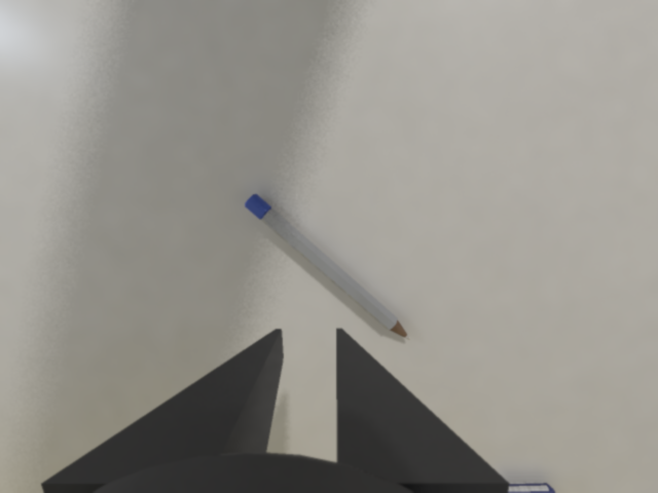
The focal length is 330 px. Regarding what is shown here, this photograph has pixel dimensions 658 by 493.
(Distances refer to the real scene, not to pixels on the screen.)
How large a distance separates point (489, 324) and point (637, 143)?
4.72 inches

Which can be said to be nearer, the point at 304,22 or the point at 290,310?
the point at 304,22

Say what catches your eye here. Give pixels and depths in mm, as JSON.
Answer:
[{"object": "pencil", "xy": [324, 264], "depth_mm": 185}]

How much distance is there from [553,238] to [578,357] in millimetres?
78

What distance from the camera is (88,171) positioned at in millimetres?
189

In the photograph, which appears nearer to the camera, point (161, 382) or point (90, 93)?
point (90, 93)

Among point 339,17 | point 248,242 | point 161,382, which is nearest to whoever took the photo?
point 339,17

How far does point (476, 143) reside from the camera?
173 mm

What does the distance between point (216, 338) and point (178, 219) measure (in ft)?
0.258

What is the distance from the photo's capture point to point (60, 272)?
0.676ft

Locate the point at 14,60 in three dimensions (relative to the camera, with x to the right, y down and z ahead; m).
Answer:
(-0.168, -0.100, 0.176)

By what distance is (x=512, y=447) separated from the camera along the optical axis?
0.714 ft

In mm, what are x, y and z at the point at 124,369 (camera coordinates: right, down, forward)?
(-137, 82, 221)

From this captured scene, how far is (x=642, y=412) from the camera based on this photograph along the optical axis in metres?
0.206

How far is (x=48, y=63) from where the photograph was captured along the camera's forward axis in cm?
17.6

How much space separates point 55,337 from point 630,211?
1.160ft

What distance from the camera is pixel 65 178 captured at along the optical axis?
19.1 cm

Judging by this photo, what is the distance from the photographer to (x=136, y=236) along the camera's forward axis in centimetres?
19.7
